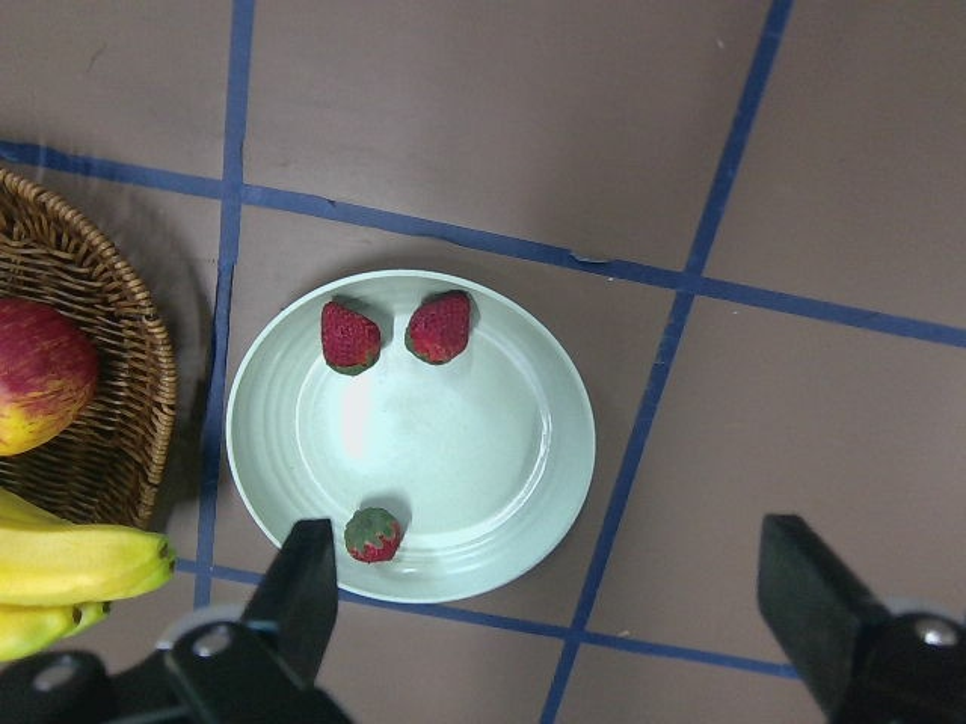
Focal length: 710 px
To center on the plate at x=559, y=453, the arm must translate right.
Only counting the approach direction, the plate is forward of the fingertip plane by 22.0 centimeters.
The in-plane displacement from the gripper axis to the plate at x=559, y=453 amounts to 1.9 centimeters right and 5.9 centimeters down.
